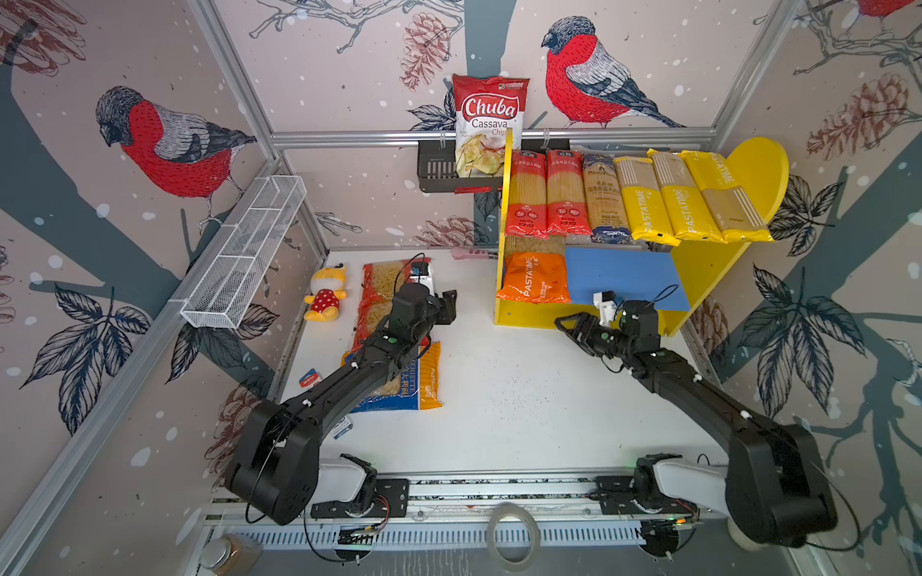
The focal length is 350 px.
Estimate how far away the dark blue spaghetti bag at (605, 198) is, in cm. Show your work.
Endpoints: (586, 201), (624, 195)
Real size ≈ 8.5 cm
Size in pixels = √((624 - 586)² + (201 - 195)²) = 38 px
Distance = focal length · real size / size in pixels = 350 · 8.5 / 38 = 78.3 cm
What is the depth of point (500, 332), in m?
1.038
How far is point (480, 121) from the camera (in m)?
0.849
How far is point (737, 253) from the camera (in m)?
0.734
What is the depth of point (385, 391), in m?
0.870
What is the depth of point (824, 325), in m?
0.669
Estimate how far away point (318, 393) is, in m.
0.483
